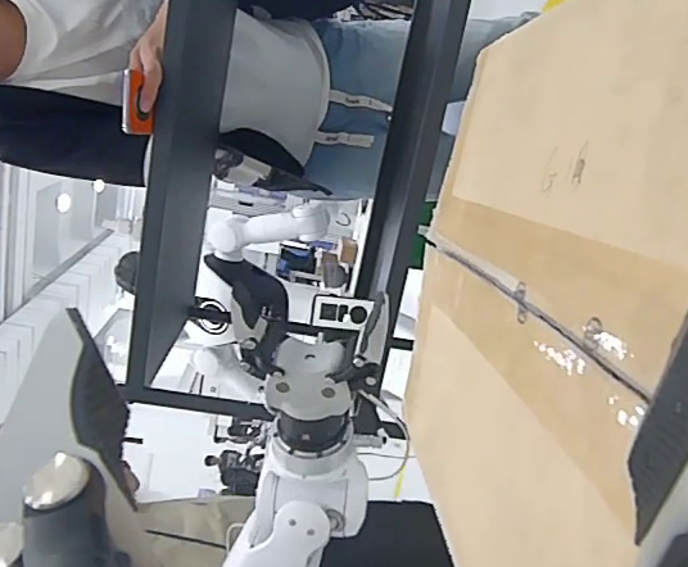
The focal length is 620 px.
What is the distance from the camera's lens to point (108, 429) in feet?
0.320

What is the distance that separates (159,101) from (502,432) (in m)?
0.686

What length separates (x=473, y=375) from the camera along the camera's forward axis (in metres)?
0.263

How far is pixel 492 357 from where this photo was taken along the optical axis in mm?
243

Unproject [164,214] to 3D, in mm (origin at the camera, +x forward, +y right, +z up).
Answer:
(824, -233, 78)

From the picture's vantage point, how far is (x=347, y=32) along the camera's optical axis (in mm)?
1080

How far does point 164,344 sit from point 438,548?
556mm

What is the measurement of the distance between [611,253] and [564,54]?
8.8 centimetres

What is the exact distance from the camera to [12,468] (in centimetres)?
9.0

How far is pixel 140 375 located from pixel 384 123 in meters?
0.591

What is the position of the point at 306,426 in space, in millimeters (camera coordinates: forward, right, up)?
(533, -33, -126)

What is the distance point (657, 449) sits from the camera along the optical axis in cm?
8.4

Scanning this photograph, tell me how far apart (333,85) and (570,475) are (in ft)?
3.373

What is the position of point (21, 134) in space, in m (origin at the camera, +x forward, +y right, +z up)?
(0.922, -0.465, 0.205)

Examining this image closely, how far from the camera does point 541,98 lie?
0.749ft

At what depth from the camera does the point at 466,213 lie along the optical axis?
301 millimetres

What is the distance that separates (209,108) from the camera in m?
0.980

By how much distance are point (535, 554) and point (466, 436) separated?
8.1 centimetres
